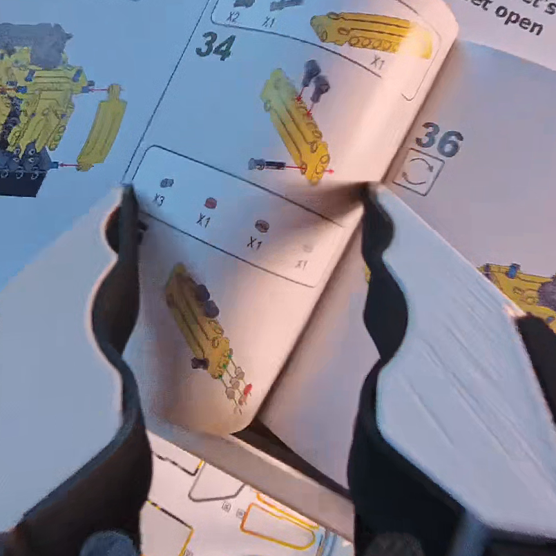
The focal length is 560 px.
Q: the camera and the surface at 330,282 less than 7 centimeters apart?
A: Nope
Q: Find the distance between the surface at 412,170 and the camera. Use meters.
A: 0.158 meters
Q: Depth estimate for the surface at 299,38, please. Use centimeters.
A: 13.9 centimeters
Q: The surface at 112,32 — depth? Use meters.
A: 0.152 meters
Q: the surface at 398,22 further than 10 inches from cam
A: Nope
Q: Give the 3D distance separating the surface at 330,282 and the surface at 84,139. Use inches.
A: 3.2 inches
